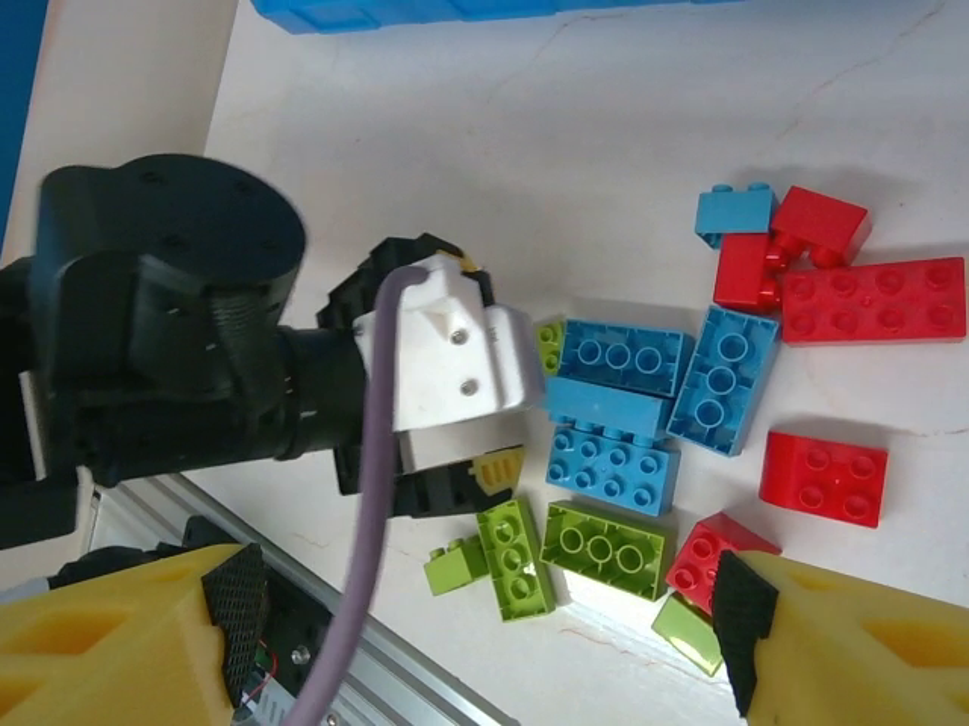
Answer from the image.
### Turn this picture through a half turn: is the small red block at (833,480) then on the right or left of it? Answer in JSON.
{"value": "left"}

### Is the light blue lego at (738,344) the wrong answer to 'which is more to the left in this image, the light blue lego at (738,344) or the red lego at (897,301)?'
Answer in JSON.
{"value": "no"}

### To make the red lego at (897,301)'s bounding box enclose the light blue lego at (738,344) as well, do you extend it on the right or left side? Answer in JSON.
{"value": "left"}

